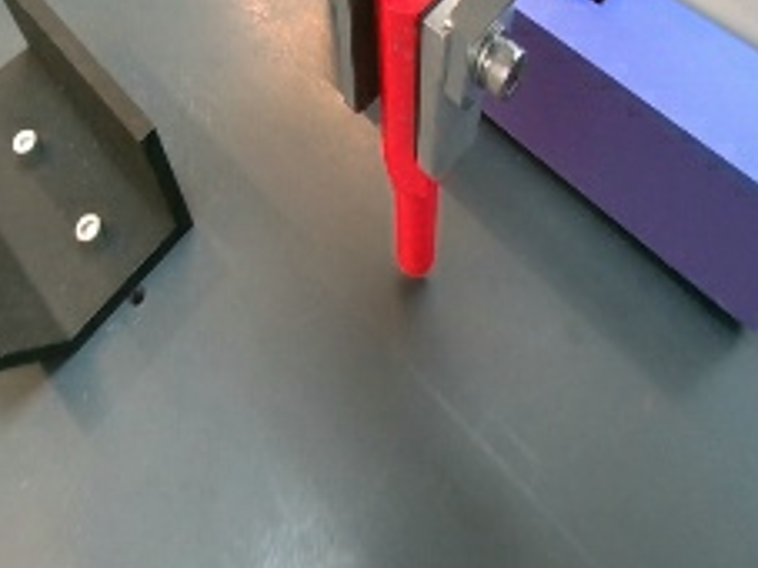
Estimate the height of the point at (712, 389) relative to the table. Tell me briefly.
Its height is 0.0 cm.
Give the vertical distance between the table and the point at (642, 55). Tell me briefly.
Its height is 5.3 cm.
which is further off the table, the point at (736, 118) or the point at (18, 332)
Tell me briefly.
It's the point at (736, 118).
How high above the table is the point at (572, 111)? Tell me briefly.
Its height is 3.3 cm.
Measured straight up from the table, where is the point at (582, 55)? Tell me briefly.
Its height is 5.3 cm.
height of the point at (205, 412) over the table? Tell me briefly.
Its height is 0.0 cm.
